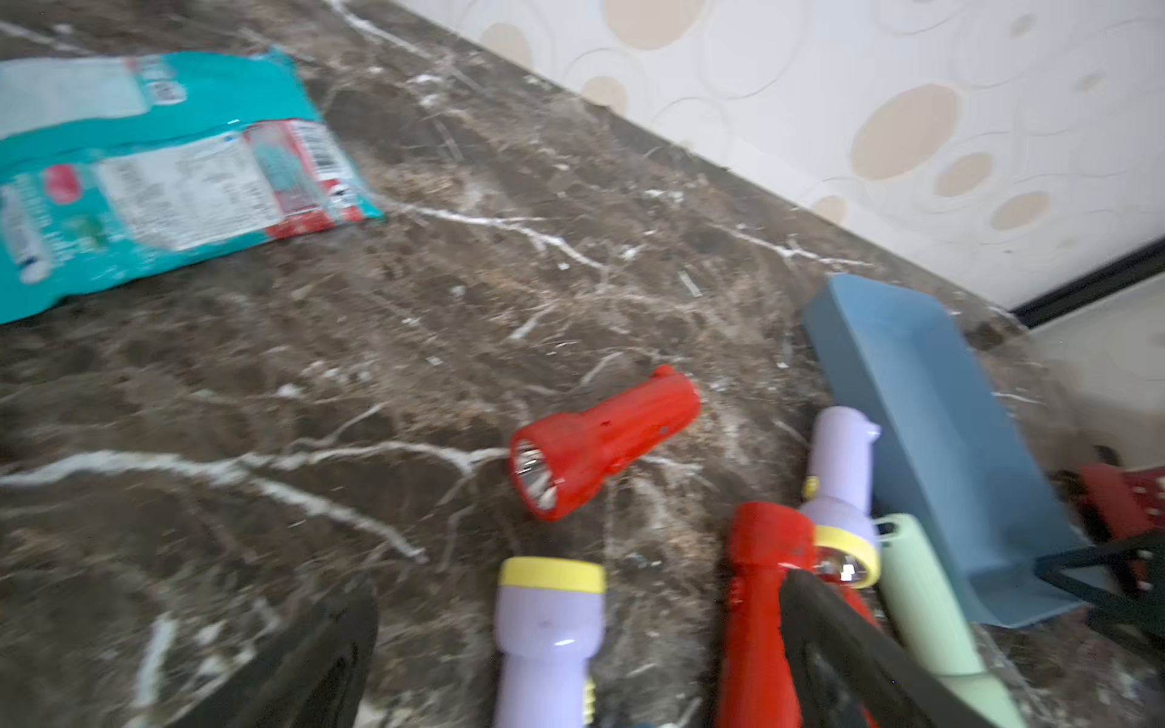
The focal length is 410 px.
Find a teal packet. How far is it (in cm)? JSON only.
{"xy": [172, 160], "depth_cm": 19.9}
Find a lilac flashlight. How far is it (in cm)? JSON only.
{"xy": [835, 506], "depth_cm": 25.6}
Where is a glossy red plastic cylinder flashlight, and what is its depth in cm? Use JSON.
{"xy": [770, 542], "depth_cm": 22.5}
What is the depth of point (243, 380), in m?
0.19
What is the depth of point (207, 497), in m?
0.17
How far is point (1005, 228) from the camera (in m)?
0.56
